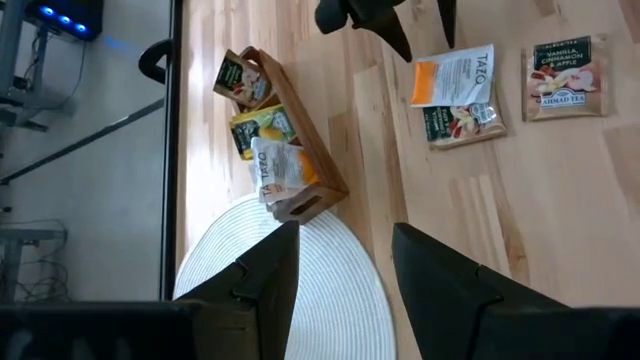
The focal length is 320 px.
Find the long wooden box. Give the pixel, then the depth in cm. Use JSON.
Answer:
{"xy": [299, 150], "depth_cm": 39.3}

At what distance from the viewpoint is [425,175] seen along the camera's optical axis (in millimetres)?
356

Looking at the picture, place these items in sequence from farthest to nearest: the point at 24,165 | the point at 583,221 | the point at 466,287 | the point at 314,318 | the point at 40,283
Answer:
the point at 24,165 > the point at 40,283 > the point at 314,318 > the point at 583,221 > the point at 466,287

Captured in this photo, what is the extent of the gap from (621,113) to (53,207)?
373.7cm

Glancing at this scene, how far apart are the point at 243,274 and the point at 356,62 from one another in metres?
0.407

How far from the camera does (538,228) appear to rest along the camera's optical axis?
29.3 cm

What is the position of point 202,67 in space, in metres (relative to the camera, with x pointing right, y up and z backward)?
(-0.226, 0.218, -0.609)

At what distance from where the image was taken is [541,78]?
308mm

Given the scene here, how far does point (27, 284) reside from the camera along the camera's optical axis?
248.4 cm

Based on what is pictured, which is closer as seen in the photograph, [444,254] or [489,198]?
[444,254]

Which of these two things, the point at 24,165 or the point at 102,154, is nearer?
the point at 102,154

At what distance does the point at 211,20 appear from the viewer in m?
0.621

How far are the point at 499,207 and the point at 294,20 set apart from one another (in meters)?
0.399

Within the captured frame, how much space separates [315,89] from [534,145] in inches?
10.90

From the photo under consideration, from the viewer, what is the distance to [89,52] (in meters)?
3.115

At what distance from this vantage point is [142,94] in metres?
2.458

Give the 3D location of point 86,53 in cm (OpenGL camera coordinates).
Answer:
(-230.7, 126.7, -313.7)

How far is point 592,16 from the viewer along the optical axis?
299 mm
